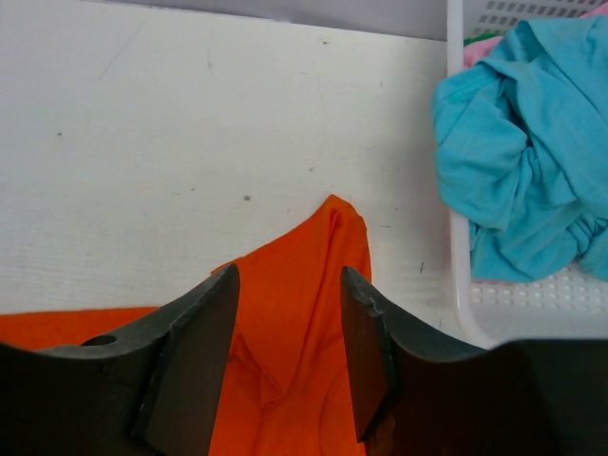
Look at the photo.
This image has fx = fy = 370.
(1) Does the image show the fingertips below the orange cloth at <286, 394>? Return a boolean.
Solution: False.
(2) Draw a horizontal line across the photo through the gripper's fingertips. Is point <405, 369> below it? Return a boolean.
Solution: True.
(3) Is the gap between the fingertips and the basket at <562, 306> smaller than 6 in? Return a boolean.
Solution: false
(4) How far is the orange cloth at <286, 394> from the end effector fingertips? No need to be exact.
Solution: About 21 cm straight-line.
